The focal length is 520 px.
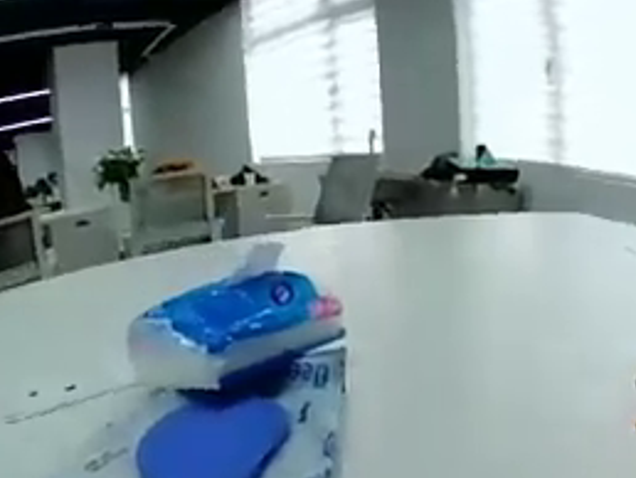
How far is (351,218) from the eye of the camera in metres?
2.799

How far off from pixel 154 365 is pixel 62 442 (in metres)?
0.083

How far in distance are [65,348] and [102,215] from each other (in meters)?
2.674

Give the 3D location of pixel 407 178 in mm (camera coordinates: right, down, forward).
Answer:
(456, -327, 2680)

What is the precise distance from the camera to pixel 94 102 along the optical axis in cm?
568.3

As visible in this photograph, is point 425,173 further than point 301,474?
Yes

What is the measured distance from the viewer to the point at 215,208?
10.838 feet

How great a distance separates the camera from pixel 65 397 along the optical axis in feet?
1.201

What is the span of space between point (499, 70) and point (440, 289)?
2.354m

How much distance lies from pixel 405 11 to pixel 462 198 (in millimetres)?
1520

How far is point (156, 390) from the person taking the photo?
374mm

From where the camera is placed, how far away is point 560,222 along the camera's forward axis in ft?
4.674

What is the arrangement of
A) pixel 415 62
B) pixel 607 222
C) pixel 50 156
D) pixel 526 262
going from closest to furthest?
pixel 526 262, pixel 607 222, pixel 415 62, pixel 50 156

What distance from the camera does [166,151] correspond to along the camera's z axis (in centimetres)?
630.1

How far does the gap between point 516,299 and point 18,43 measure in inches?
236.45

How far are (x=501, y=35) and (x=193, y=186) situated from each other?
1919mm

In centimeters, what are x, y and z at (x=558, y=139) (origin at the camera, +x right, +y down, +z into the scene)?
(114.1, -56.0, 234.3)

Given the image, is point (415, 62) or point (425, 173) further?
point (415, 62)

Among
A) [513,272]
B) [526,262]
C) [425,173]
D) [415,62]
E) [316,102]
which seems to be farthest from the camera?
[316,102]

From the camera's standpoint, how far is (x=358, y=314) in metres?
0.546

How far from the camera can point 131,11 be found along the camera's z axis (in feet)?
16.942

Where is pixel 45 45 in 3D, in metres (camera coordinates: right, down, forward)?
(-2.999, -2.513, 5.261)

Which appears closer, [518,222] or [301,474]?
[301,474]
